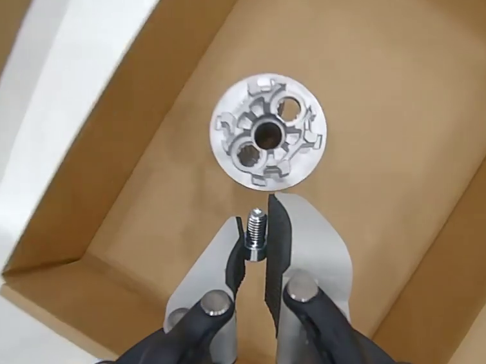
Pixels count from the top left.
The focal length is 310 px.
(1) With y measured downward from the top of the image, whose center has the higher y number, the small threaded bolt seen at <256, 223> or the round slotted metal hub seen at <267, 129>? Return JSON.
Solution: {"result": "the small threaded bolt"}
(2) Reading the image line by line, starting at the top like a page of text, which of the round slotted metal hub seen at <267, 129> or the small threaded bolt seen at <256, 223> comes earlier? Return JSON.
Solution: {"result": "the round slotted metal hub"}
